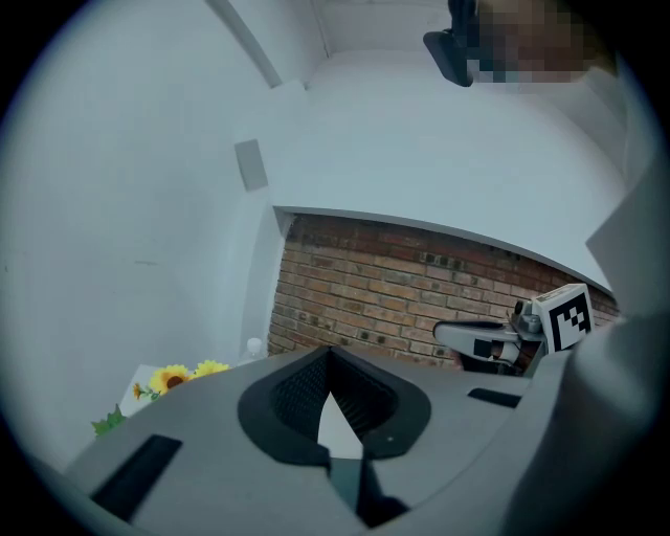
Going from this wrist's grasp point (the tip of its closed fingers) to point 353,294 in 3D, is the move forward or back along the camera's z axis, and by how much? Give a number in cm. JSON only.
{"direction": "forward", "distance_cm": 61.9}

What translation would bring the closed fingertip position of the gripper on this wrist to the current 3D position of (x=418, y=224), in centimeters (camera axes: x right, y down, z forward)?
(33.8, -22.9, 47.9)

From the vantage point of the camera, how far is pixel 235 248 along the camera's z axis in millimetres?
670

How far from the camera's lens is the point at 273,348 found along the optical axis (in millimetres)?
807

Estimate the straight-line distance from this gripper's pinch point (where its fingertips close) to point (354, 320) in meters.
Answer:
0.643

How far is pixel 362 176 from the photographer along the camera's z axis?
0.599 m

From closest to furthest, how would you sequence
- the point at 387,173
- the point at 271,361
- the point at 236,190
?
1. the point at 271,361
2. the point at 387,173
3. the point at 236,190

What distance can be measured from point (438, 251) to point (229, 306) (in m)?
1.002

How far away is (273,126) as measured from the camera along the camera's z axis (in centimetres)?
55.5

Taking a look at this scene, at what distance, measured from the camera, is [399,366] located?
0.242ft

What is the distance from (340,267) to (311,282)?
0.546 ft

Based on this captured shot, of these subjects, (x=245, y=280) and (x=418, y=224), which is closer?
(x=418, y=224)

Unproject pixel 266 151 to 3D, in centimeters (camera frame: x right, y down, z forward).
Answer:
(-29.4, -51.0, 56.9)

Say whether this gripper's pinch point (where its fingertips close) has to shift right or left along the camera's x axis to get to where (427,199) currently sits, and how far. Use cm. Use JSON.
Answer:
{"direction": "right", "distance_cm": 35.6}

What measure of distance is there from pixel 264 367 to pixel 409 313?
0.715 m

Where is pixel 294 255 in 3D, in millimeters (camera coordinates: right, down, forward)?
(-207, -60, 823)

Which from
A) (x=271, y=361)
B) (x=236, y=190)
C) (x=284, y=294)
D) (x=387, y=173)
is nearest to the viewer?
(x=271, y=361)

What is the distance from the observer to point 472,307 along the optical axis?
1.908ft

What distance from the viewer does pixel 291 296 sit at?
0.805 metres

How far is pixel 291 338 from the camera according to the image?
785mm

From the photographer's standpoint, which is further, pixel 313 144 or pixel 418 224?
pixel 313 144

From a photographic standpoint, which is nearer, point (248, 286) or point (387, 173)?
point (387, 173)

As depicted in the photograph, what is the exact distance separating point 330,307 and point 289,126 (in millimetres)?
964

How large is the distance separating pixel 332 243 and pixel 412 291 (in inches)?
17.50

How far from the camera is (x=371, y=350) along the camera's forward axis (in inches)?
26.84

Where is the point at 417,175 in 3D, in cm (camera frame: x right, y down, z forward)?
(33.8, -37.3, 54.2)

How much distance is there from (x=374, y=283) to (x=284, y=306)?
48.2 cm
